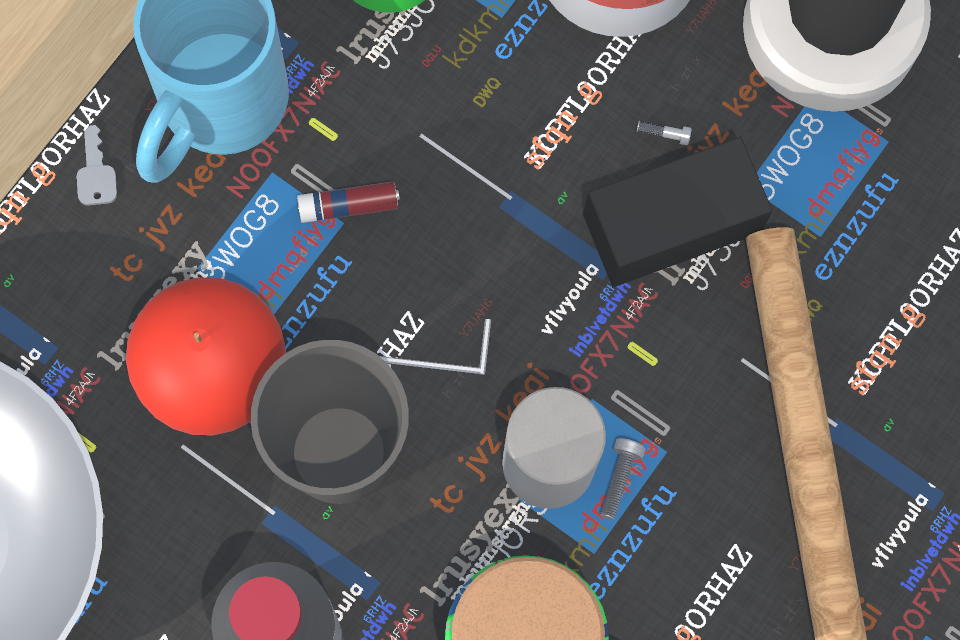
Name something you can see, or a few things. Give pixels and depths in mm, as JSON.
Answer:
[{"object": "battery", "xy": [348, 202], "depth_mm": 1141}, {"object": "mug", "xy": [208, 58], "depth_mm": 1168}]

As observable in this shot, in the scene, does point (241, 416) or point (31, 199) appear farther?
point (31, 199)

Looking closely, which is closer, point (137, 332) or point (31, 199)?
point (137, 332)

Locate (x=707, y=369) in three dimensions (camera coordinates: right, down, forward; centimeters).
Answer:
(11.5, 2.5, 113.9)

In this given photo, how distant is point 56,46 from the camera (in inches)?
80.77

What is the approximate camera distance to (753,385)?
113.7 centimetres

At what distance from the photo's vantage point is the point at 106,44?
2053 mm

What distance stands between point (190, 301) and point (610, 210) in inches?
8.30

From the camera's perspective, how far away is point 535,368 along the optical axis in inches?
44.77

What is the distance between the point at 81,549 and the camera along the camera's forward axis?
3.552 feet

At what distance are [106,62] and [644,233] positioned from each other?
3.433 ft

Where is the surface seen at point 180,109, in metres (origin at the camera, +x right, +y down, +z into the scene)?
(-0.146, -0.103, 1.100)

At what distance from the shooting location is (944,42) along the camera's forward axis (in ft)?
3.87

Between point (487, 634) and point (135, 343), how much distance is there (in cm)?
22.4

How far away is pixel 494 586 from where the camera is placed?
39.75 inches

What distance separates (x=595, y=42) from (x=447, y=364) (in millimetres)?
189

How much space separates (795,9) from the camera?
3.716ft
